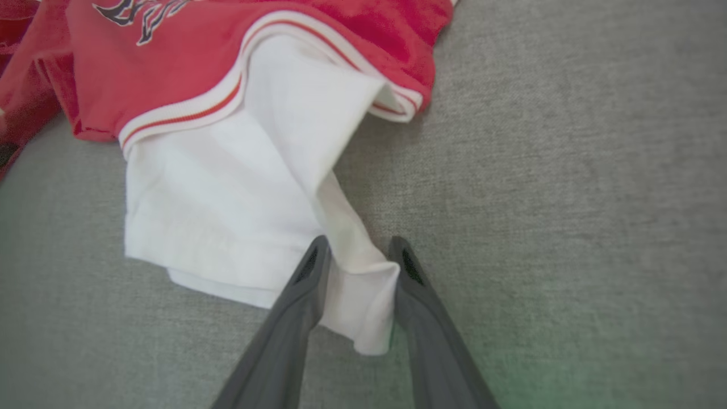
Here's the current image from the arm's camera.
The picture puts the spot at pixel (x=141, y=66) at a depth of 13.7 cm.
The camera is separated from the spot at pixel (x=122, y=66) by 13.9 cm.
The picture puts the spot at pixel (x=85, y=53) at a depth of 14.4 cm.
